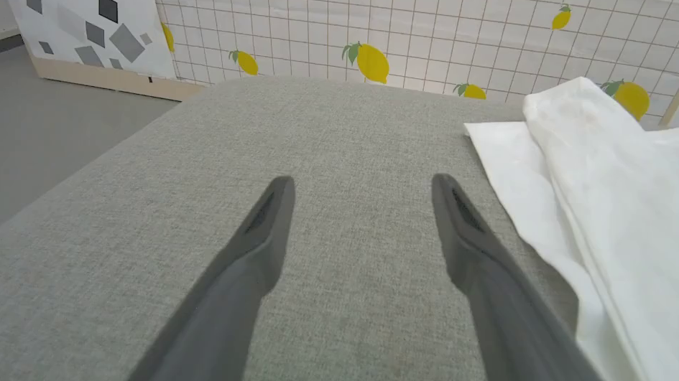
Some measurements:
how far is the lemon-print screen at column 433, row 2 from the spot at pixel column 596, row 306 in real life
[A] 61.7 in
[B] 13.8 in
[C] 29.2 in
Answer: C
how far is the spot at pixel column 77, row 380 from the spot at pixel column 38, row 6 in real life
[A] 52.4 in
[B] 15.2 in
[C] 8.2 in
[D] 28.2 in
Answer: A
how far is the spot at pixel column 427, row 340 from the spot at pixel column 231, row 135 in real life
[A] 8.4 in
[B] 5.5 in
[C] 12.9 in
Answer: A
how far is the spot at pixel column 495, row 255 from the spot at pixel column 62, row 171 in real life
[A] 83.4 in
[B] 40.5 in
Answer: B
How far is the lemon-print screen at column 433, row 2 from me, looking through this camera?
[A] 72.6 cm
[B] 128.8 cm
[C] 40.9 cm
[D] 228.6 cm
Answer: A
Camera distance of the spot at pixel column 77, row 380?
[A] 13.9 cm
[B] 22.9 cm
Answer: A
